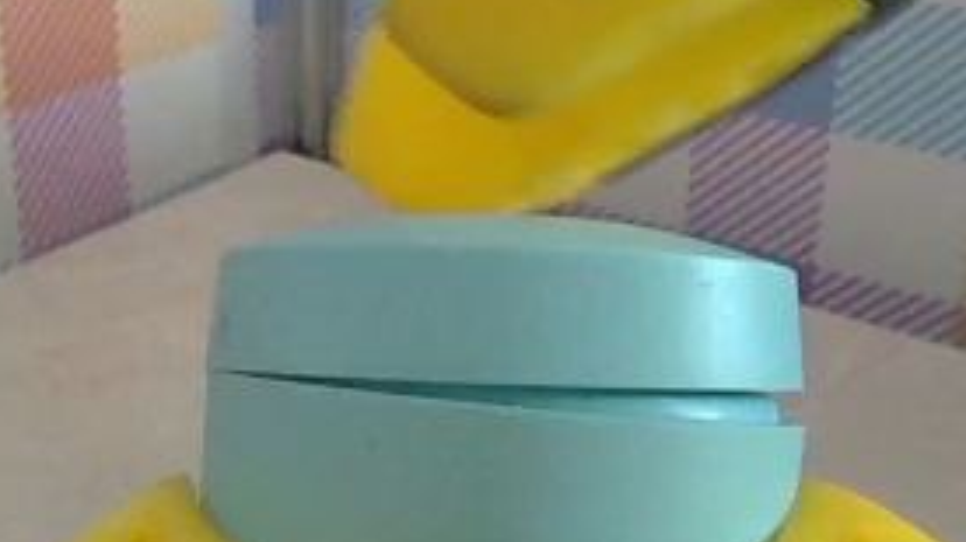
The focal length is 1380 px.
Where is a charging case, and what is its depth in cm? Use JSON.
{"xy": [505, 501], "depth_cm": 7.3}
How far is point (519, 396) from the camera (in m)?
0.075
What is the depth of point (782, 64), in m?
0.157
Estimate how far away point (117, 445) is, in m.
0.611
